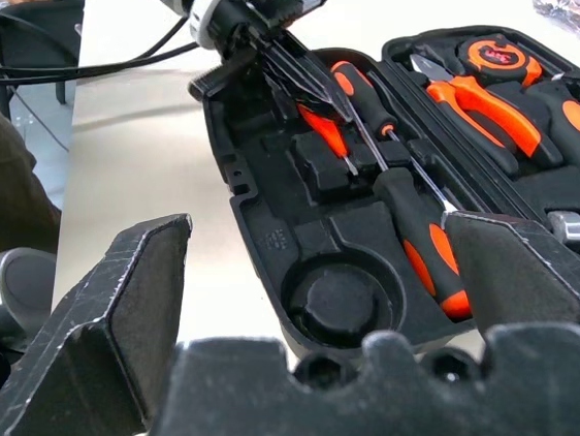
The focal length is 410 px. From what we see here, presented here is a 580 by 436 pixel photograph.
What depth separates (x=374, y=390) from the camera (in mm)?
45

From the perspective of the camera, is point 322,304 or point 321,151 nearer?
point 322,304

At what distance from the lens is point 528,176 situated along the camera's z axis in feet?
0.81

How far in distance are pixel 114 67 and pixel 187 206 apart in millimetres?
177

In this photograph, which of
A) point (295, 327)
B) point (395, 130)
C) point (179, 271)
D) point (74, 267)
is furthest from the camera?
point (395, 130)

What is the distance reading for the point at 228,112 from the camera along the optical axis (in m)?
0.29

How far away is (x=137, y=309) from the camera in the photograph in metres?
0.07

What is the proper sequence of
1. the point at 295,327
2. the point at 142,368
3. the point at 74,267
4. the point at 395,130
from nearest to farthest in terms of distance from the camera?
the point at 142,368
the point at 295,327
the point at 74,267
the point at 395,130

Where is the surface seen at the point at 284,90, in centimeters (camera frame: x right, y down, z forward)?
(-0.4, -9.0, 28.6)

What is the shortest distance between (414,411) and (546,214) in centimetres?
22.5

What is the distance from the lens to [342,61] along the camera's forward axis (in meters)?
0.32

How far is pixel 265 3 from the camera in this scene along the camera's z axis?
9.85 inches

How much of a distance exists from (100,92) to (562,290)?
35.5 centimetres

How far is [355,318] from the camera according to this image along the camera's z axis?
188 mm

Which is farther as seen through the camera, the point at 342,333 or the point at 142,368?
the point at 342,333

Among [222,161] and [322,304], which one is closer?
[322,304]

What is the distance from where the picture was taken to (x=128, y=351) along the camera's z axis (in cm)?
6.1

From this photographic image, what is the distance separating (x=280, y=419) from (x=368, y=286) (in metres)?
0.16

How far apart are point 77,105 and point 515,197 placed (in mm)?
320

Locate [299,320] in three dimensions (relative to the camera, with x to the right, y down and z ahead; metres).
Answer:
(0.005, 0.049, 0.195)

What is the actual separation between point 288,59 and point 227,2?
51 millimetres

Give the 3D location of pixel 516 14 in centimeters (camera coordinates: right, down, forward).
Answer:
(24.7, -22.1, 43.9)

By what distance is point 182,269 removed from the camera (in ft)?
0.31
